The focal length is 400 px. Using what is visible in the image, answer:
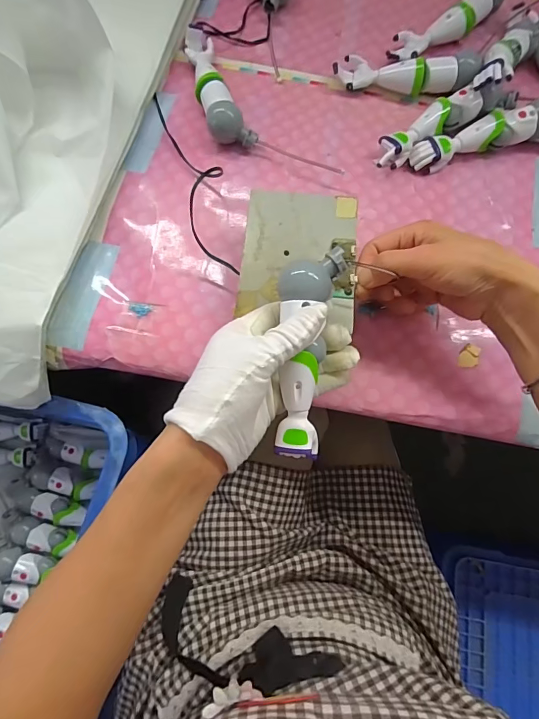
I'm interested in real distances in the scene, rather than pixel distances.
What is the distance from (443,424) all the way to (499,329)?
0.322 feet

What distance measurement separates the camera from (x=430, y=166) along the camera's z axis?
40.2cm

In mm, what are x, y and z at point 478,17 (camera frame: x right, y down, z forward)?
(232, -378, 439)

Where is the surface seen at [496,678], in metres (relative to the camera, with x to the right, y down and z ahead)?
(0.359, 0.505, 0.629)

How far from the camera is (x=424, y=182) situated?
404 mm

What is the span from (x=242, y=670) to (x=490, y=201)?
1.617 ft

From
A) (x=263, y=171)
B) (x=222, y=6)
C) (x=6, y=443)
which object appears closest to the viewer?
(x=263, y=171)

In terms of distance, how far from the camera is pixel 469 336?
1.156 ft

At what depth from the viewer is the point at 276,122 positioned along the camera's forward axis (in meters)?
0.42

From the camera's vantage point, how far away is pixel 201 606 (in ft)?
1.38

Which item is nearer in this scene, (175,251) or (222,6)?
(175,251)

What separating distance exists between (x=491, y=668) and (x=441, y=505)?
45.8cm

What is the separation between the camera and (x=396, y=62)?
0.42m

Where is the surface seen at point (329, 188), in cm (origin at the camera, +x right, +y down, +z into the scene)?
(6.0, -17.0, 39.5)

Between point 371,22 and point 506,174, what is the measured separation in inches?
9.70

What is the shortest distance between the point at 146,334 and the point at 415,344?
0.24 meters

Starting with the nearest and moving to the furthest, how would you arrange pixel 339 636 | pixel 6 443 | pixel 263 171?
pixel 339 636 < pixel 263 171 < pixel 6 443

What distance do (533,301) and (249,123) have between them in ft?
1.08

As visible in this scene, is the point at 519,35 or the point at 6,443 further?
the point at 6,443

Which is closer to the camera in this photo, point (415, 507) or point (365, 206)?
point (365, 206)

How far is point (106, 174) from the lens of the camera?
1.251ft

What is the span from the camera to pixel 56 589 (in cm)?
24.1

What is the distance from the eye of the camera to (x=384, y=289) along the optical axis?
314mm
